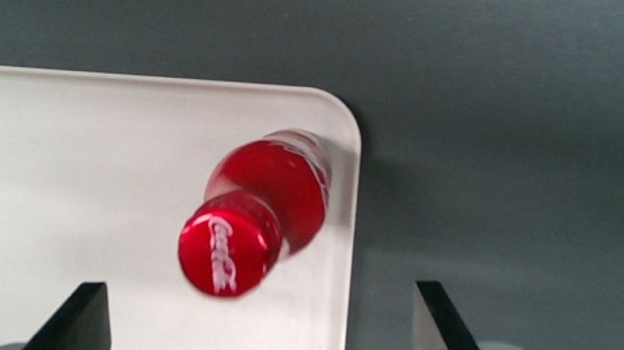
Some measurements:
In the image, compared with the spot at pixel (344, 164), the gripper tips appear lower.
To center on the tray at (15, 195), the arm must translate left.
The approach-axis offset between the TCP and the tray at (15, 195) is 7 inches.
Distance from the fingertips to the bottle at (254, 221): 1 inch.
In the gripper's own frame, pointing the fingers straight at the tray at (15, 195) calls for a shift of 7 inches to the left and 1 inch down.
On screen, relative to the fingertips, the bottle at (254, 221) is higher.
